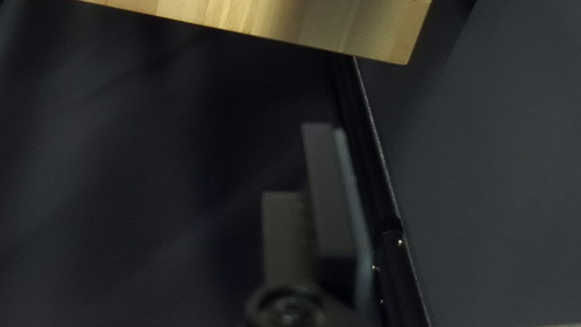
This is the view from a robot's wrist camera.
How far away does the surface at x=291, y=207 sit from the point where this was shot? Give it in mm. Roughly 130 mm from the viewpoint.
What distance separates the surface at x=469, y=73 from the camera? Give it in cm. Around 77.4 cm.
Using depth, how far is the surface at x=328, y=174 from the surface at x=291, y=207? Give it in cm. approx 0.9 cm
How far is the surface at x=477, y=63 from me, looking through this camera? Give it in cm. It's 75.7 cm away.
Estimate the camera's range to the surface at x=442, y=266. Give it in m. It's about 0.823 m away.
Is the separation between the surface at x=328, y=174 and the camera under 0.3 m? Yes.
